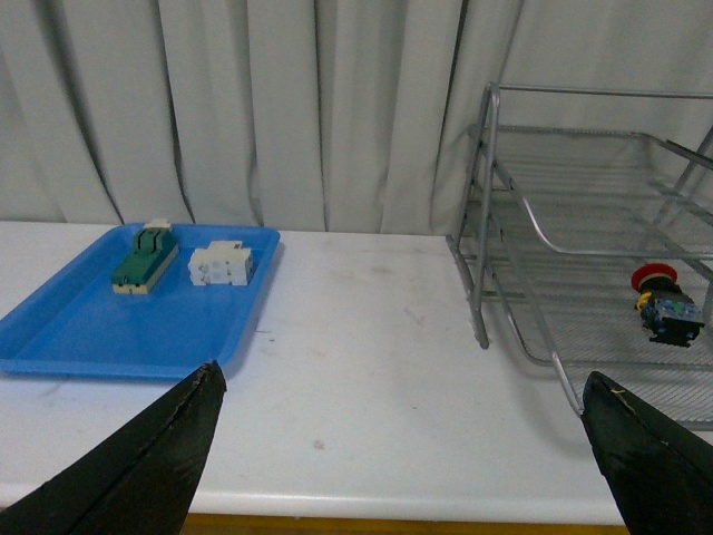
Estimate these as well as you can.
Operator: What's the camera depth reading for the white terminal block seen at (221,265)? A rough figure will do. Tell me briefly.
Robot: Somewhere near 593 millimeters.
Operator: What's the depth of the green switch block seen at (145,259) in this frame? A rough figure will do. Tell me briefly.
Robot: Approximately 606 millimeters.
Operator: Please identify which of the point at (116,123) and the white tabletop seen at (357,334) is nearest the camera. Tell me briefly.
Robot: That's the white tabletop seen at (357,334).
